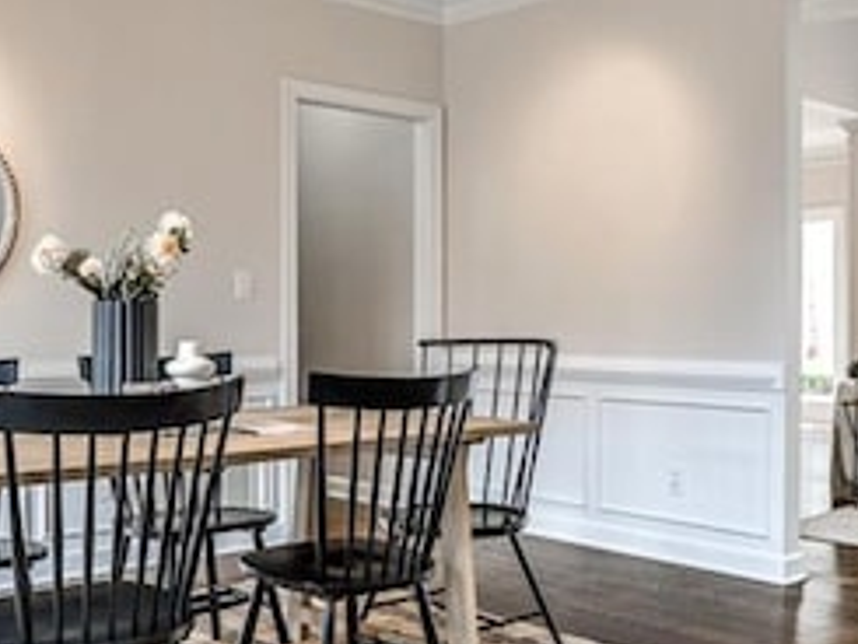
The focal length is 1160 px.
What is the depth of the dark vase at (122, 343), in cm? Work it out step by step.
Endpoints: (120, 297), (120, 388)
Actual size ≈ 22.8 cm
Apparent size = 388 - 297 = 91 px
Depth = focal length * actual size / apparent size = 1160 * 22.8 / 91 = 290.6 cm
